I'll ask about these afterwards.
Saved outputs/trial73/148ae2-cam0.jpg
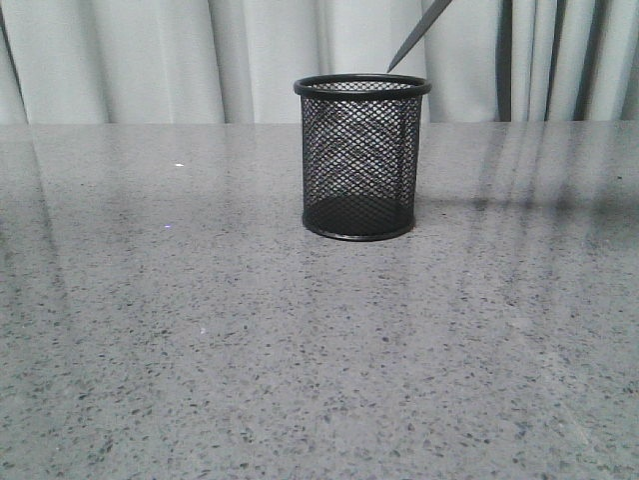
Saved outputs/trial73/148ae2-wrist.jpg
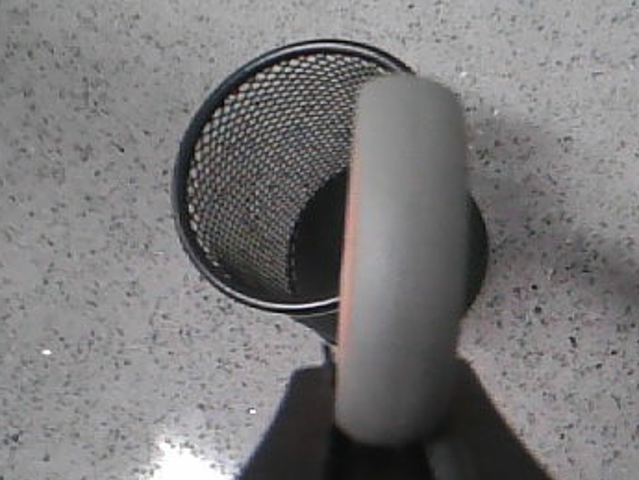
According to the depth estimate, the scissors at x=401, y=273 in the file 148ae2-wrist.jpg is 8.4 centimetres from the camera.
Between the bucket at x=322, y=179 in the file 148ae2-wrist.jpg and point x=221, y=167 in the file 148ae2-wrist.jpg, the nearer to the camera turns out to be point x=221, y=167 in the file 148ae2-wrist.jpg.
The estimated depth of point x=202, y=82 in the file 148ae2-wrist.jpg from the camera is 41.5 centimetres.
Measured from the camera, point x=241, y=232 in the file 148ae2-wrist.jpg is 32.7 centimetres away.
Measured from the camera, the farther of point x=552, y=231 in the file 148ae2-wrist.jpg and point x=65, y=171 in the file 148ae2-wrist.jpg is point x=65, y=171 in the file 148ae2-wrist.jpg.
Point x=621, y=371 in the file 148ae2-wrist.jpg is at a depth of 32.2 centimetres.
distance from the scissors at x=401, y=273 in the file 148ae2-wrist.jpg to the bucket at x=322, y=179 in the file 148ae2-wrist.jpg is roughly 28.9 centimetres
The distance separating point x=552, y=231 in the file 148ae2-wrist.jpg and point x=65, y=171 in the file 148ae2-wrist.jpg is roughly 22.2 centimetres.
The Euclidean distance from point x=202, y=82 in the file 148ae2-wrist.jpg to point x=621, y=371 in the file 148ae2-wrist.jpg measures 22.1 centimetres.
